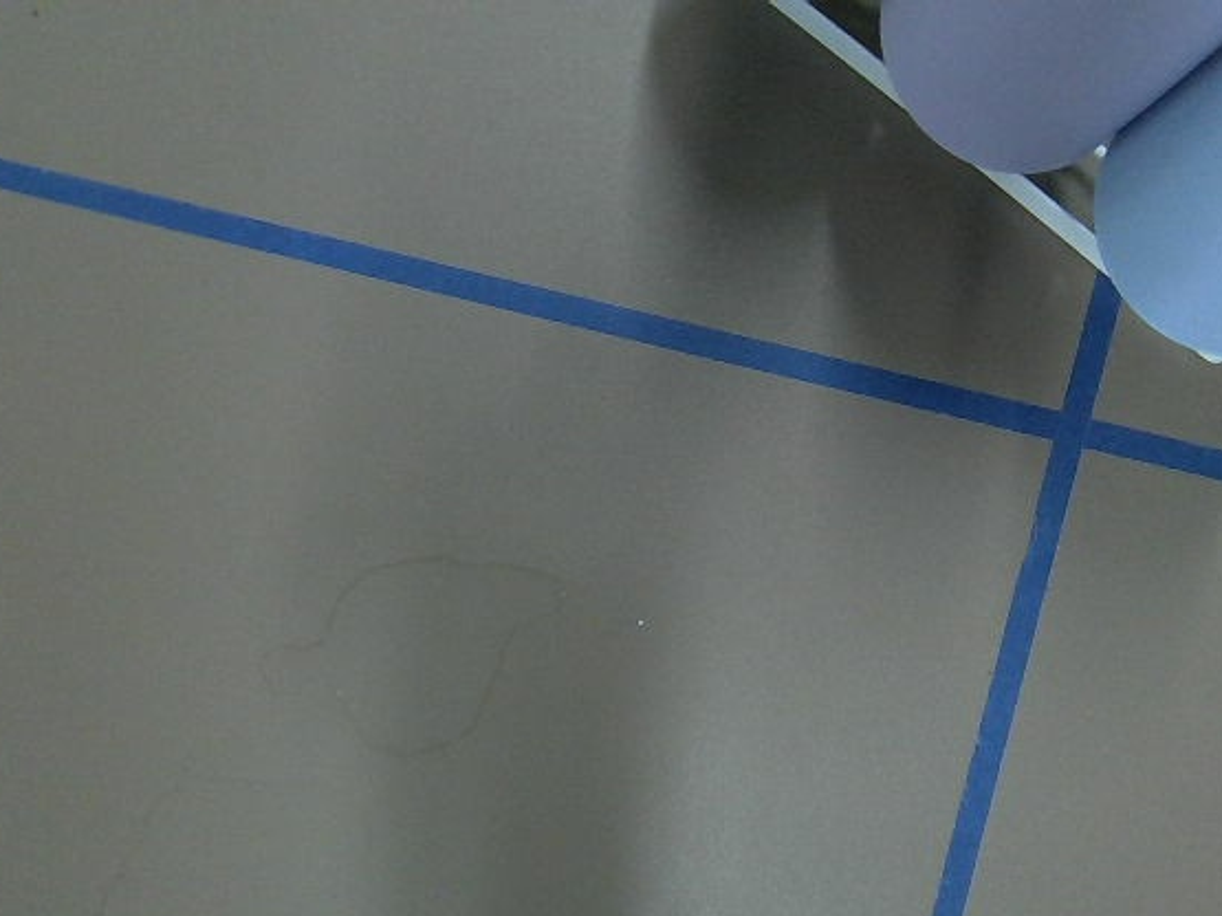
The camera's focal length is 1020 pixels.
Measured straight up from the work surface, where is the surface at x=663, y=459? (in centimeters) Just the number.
0.0
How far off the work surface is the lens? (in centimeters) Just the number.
34.3
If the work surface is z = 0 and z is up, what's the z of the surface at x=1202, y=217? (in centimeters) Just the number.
9.5
